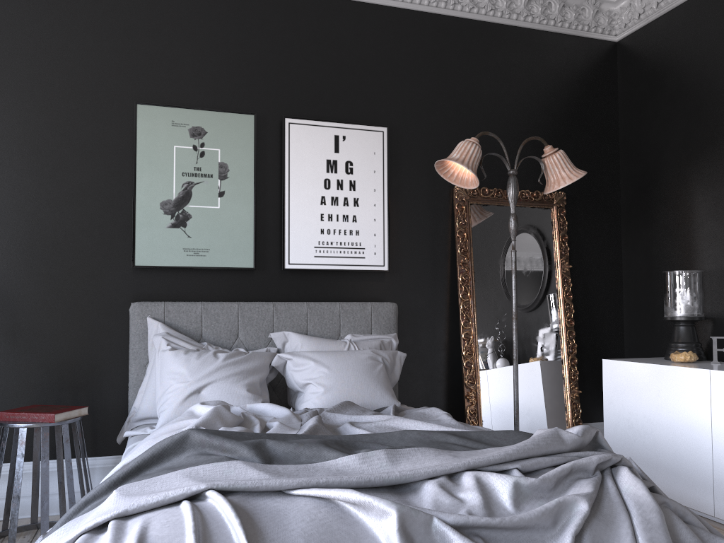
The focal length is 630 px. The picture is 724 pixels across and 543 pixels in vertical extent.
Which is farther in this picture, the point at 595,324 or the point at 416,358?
the point at 595,324

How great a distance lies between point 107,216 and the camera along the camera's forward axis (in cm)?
402

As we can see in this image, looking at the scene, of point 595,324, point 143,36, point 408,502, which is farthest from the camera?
point 595,324

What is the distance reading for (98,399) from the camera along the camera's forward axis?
3.96 meters

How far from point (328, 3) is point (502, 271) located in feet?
7.75

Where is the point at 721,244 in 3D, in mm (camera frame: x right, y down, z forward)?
(2484, -275, 4331)

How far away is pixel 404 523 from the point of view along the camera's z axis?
172cm

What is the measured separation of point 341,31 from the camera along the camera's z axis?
4.58 meters

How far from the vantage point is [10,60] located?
3891 millimetres

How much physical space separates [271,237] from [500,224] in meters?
1.79

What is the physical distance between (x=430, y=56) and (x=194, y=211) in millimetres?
2160

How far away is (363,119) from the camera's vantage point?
15.1ft

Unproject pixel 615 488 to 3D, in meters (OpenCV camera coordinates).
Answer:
(0.81, 0.66, 2.01)

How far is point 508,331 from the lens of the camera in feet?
15.6

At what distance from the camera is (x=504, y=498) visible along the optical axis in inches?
76.3

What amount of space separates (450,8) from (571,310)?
252cm

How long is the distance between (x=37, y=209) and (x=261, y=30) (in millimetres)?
1918

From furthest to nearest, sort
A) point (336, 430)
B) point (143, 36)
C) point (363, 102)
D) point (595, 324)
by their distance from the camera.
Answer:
point (595, 324)
point (363, 102)
point (143, 36)
point (336, 430)

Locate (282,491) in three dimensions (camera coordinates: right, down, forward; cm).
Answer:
(-24, 64, 192)

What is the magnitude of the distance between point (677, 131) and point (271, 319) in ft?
10.9

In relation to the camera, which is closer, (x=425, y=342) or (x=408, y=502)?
(x=408, y=502)

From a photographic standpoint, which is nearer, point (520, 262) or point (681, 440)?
point (681, 440)

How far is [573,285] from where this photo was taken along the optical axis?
5092 millimetres
